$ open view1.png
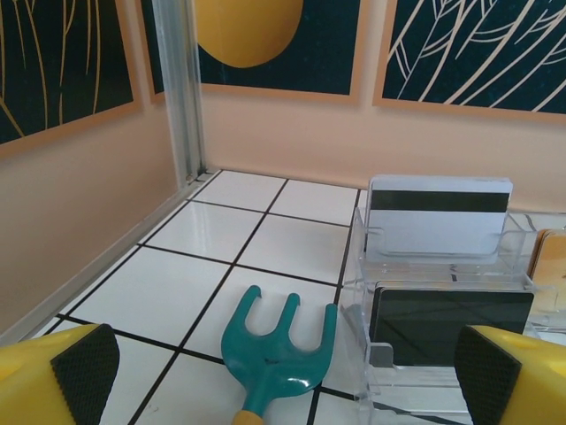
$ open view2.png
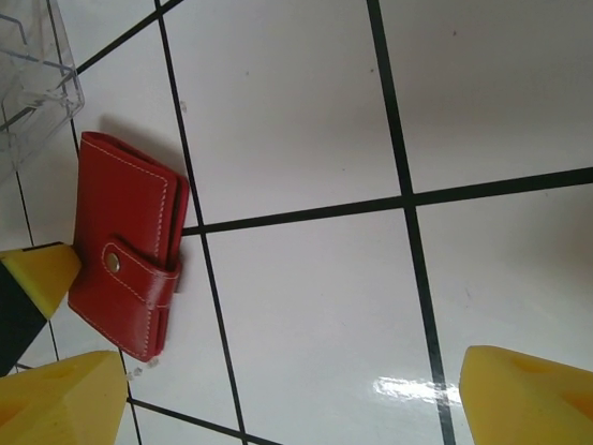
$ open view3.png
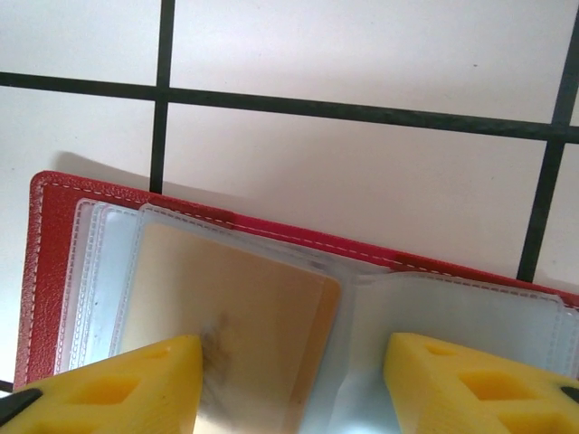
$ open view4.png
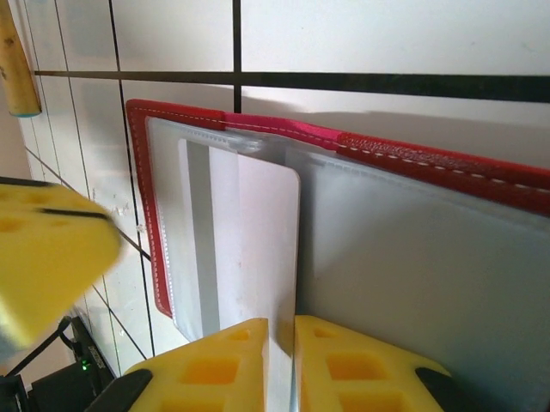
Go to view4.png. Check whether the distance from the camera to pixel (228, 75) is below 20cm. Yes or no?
Yes
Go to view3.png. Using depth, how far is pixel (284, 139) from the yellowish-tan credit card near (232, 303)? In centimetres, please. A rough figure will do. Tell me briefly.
I'd say 4cm.
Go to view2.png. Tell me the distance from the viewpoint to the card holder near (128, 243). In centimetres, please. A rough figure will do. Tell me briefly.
That's 20cm.
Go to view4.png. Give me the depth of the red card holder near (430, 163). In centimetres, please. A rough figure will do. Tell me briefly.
The red card holder near (430, 163) sits about 6cm away.
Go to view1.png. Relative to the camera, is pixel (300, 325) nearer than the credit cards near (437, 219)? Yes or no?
No
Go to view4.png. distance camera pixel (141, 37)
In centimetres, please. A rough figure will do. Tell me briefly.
The depth is 14cm.
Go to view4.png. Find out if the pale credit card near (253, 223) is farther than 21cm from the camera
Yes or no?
No
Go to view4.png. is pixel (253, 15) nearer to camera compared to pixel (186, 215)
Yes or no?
Yes
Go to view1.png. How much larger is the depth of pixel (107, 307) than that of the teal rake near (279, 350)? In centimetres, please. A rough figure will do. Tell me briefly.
Just about 6cm.
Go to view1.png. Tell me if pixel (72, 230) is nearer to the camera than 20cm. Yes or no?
No
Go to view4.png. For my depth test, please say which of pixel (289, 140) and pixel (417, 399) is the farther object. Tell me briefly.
Pixel (289, 140) is more distant.
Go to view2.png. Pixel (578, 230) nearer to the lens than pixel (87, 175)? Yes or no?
Yes
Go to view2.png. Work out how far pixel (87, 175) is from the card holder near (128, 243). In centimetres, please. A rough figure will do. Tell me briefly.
About 5cm, straight-line.
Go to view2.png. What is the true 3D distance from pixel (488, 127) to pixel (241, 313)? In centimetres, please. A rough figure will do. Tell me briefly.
About 12cm.
